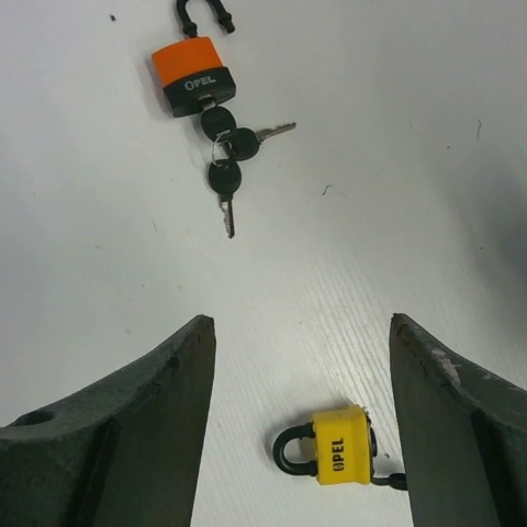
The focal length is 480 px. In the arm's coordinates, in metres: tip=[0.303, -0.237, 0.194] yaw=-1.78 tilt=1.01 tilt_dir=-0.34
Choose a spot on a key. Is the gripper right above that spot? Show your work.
Key: at (224, 175)
Where the gripper would land: (252, 321)
Error right in the picture ≈ -0.020 m
Error up in the picture ≈ 0.100 m
Picture right, in the arm's axes = (cos(yaw), sin(yaw)) = (cos(-1.78), sin(-1.78)) = (-0.208, -0.978)
Picture up, in the arm's axes = (-sin(yaw), cos(yaw)) = (0.978, -0.208)
Move = error right × picture right + error up × picture up = -0.020 × (-0.208, -0.978) + 0.100 × (0.978, -0.208) = (0.102, -0.001) m
Goal = tip + move = (0.303, -0.237) + (0.102, -0.001) = (0.405, -0.238) m
Distance to move = √(0.102² + (-0.001)²) = 0.102 m
Lined up (within 0.02 m)? 0.102 ≥ 0.02, so no
